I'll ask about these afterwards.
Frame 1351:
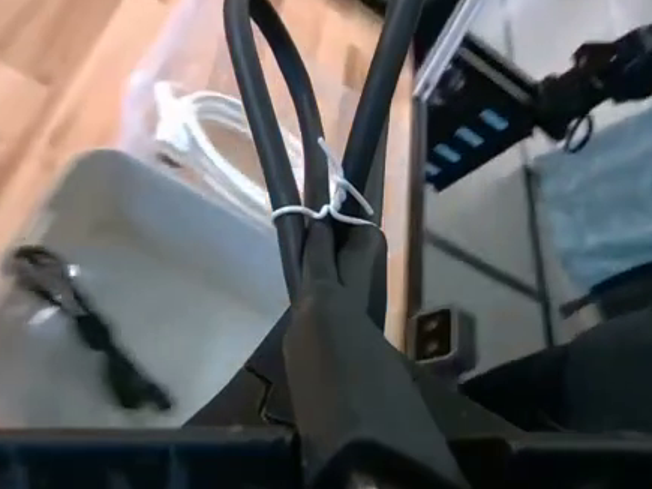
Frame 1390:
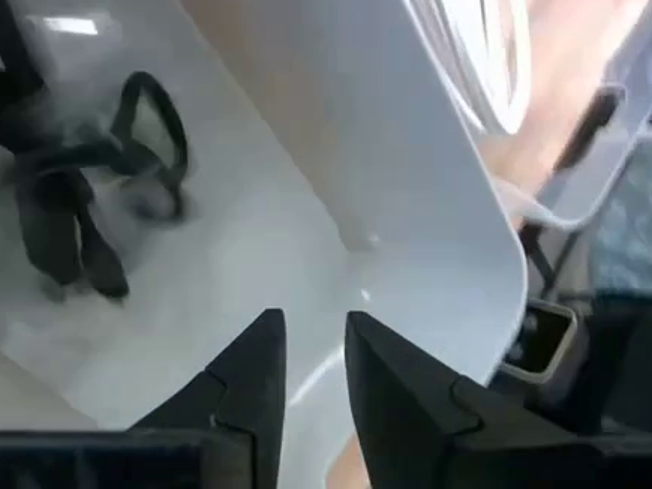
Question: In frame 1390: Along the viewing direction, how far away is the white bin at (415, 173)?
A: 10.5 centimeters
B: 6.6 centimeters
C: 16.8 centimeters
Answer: C

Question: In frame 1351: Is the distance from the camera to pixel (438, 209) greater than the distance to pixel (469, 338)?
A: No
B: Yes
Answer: B

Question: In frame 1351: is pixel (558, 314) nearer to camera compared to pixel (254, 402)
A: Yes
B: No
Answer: B

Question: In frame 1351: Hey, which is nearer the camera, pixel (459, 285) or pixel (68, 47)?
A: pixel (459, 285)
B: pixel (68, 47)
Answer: B

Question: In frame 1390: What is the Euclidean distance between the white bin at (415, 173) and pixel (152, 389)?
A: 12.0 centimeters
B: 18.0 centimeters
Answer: A

